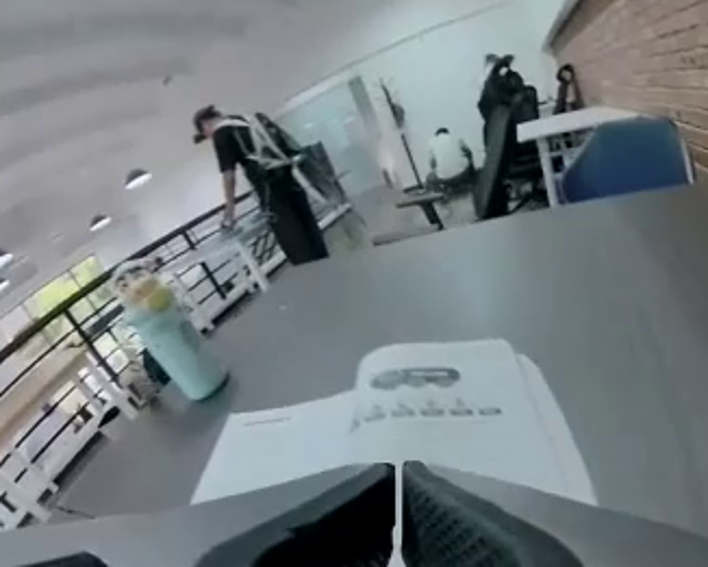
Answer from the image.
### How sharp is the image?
It is rather soft and blurry, with little fine detail in the background.

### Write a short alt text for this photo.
A tilted view across a grey table with an open booklet and a teal bottle, with people in the room beyond.

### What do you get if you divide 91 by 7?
Dividing 91 by 7 gives 13.

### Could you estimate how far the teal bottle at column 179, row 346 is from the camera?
It's 0.446 metres away.

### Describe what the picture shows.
Past the dark gripper fingers at the bottom edge, an open booklet and a light teal bottle sit on a grey tabletop, while a person in dark clothes and a cap leans over near a railing and others are farther back by a wall.

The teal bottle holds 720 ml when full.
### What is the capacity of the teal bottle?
720 ml

